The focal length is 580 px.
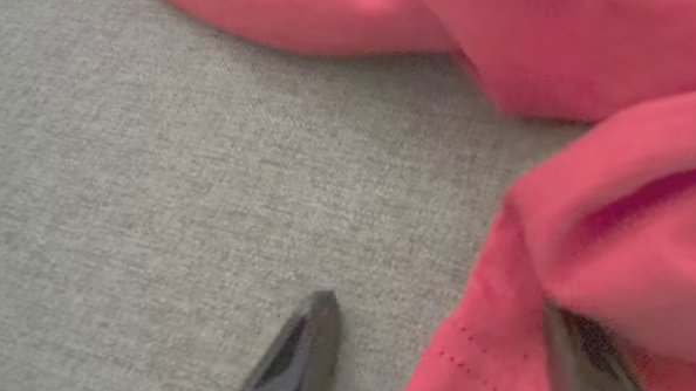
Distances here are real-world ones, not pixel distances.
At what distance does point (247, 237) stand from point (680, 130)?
76mm

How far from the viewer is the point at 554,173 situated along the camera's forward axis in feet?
0.28

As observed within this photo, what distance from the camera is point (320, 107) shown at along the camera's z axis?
0.13 m

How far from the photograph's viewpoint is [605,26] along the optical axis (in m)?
0.10

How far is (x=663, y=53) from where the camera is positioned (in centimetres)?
9.4

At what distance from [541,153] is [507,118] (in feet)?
0.04

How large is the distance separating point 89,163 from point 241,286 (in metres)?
0.05

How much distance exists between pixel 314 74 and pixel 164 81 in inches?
1.38

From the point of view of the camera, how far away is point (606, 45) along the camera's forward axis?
0.10m

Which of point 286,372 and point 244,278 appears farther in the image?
point 244,278

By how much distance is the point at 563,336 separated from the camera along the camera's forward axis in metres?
0.08

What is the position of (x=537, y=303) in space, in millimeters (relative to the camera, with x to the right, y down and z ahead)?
(32, 18, 92)

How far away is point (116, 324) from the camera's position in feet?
0.35

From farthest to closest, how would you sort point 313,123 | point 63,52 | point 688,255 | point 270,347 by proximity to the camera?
point 63,52 > point 313,123 > point 270,347 > point 688,255

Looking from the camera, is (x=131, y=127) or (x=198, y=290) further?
(x=131, y=127)

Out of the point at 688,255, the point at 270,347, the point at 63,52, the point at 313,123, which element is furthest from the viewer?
the point at 63,52

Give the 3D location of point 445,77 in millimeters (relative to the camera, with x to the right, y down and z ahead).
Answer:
(21, -25, 126)

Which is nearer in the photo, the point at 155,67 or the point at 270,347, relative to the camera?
the point at 270,347

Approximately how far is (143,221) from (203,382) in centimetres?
3.7

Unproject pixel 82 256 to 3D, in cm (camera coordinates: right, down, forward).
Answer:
(-5.1, 1.2, 11.8)

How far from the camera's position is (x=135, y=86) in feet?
0.47

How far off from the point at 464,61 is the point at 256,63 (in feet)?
0.16

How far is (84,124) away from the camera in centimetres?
13.9
